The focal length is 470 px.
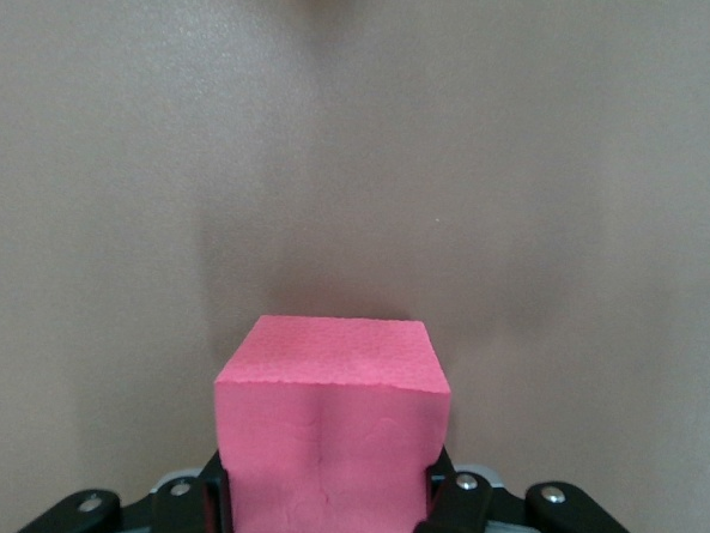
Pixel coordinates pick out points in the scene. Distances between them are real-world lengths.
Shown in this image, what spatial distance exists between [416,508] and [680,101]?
0.550 ft

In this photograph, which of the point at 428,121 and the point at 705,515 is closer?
the point at 428,121

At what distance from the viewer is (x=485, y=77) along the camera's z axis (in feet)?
0.531

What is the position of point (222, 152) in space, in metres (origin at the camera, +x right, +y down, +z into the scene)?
(-0.046, -0.040, 0.163)

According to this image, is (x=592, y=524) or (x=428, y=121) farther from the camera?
(x=428, y=121)

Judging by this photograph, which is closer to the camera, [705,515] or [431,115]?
[431,115]

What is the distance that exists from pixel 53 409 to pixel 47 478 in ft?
0.095

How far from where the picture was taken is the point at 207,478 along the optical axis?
4.73 inches

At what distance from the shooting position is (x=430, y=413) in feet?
0.380

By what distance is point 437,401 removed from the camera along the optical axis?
0.115m

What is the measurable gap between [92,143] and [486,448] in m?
0.188

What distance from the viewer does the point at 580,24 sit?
0.160m

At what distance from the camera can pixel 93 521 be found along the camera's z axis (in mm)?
100

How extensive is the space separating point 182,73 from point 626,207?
16.8 cm

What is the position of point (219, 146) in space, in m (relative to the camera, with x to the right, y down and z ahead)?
(-0.047, -0.042, 0.163)

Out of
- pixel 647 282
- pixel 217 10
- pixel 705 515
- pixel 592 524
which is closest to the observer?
pixel 592 524

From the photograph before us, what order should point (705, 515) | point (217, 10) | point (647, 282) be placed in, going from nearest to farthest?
point (217, 10)
point (647, 282)
point (705, 515)

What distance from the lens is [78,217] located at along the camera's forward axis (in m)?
0.165

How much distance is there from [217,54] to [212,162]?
3.6 centimetres

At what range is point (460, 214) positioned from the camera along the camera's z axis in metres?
0.170

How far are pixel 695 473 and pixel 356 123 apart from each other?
0.204m

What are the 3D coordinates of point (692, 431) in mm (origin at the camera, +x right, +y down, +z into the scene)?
(143, 70, 190)

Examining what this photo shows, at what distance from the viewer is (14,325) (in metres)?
0.170
